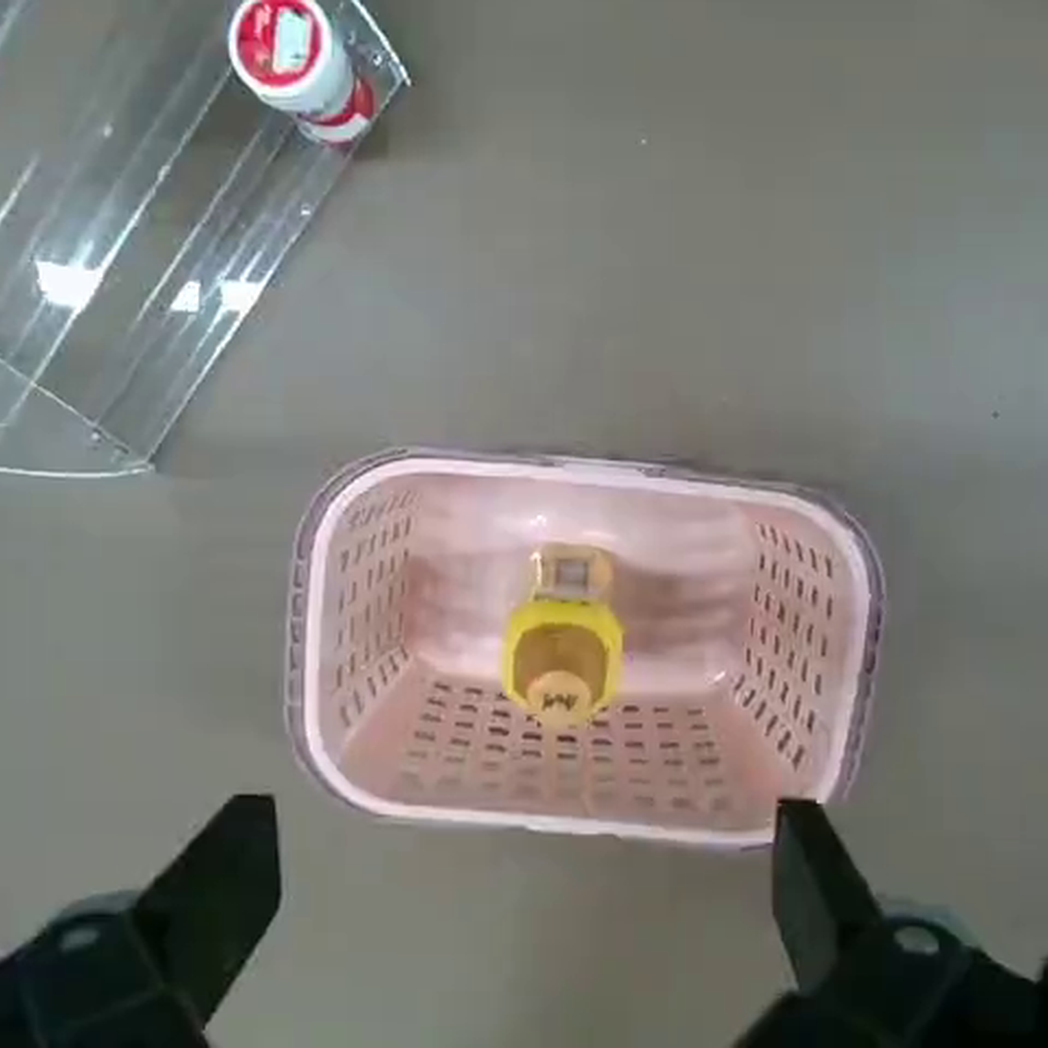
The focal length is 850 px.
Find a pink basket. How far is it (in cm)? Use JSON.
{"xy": [749, 584], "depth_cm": 58.5}
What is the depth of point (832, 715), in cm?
44.4
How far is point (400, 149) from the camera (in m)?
0.550
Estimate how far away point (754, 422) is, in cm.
58.5
